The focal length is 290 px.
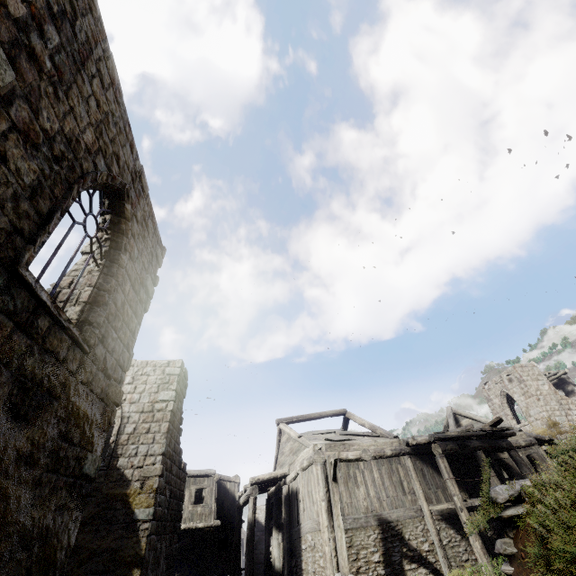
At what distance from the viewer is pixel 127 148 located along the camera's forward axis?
6176mm

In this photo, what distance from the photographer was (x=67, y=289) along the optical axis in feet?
24.0

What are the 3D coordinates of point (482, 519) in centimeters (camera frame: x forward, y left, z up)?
(362, -245, -292)

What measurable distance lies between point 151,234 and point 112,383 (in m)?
4.00

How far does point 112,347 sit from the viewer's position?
5.85 meters

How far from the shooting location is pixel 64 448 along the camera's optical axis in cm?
441

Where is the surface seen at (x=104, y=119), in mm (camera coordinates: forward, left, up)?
(5199, 3306, 3046)

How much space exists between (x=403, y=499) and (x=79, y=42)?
18.4 meters

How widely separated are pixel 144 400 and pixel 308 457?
824cm

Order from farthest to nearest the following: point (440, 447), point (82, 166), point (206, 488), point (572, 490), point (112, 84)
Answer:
point (206, 488)
point (440, 447)
point (112, 84)
point (82, 166)
point (572, 490)

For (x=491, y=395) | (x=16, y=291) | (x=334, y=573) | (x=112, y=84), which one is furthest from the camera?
(x=491, y=395)

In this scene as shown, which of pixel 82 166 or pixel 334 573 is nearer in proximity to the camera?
pixel 82 166

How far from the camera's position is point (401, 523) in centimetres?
1263

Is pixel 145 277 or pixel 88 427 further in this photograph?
pixel 145 277

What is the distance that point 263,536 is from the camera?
2772 cm

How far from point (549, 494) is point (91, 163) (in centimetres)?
750

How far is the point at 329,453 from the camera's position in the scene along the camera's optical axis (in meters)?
13.9

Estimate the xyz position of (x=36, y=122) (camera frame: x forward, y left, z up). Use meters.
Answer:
(3.58, 3.12, 2.05)

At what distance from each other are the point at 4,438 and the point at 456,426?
26.7 meters

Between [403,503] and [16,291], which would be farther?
[403,503]

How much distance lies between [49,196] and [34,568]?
16.4 feet

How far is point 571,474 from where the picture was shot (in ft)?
8.91

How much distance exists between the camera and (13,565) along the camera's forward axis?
3.50 meters
